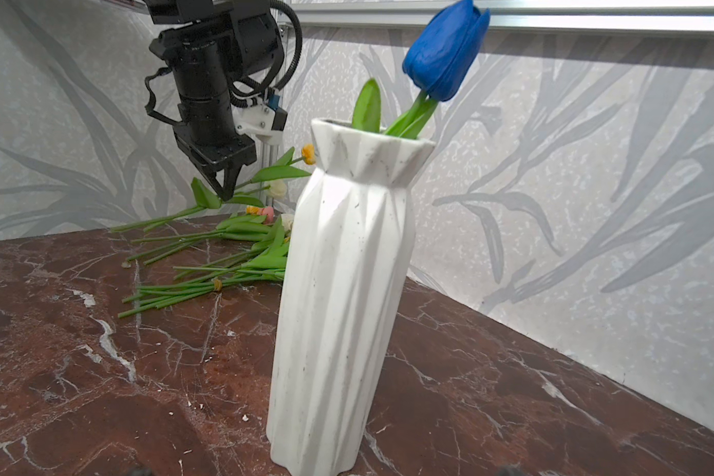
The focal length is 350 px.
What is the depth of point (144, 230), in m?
0.61
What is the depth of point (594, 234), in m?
0.48
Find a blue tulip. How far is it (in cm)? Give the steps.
Position in the image: (440, 56)
Edge pixels: (422, 32), (472, 60)
Span in the image = sqrt((472 - 422)^2 + (60 - 32)^2) = 57 px
Actual span: about 2.9 cm
Distance = focal length * actual span / span in the image = 350 * 2.9 / 57 = 17.8 cm
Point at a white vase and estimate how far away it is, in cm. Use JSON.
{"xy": [355, 223], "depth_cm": 18.9}
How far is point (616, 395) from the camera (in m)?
0.44
